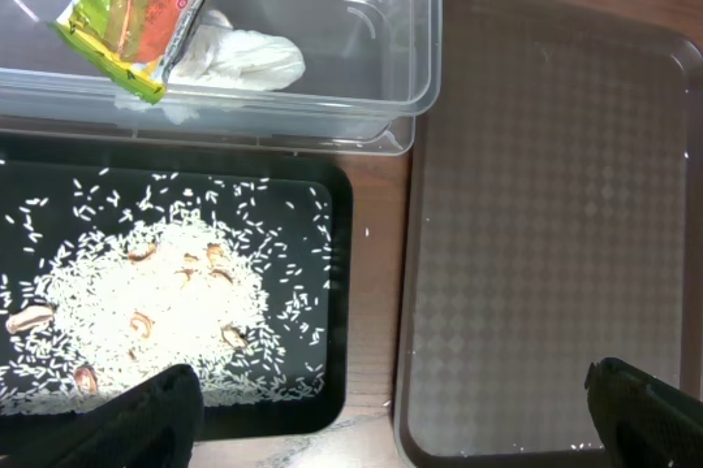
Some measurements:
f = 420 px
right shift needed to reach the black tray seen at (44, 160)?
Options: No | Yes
No

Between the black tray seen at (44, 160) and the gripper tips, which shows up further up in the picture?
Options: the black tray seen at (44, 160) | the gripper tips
the black tray seen at (44, 160)

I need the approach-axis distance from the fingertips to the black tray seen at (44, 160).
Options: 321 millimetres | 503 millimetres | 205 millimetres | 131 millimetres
205 millimetres

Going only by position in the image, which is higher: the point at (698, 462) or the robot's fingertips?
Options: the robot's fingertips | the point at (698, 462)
the robot's fingertips

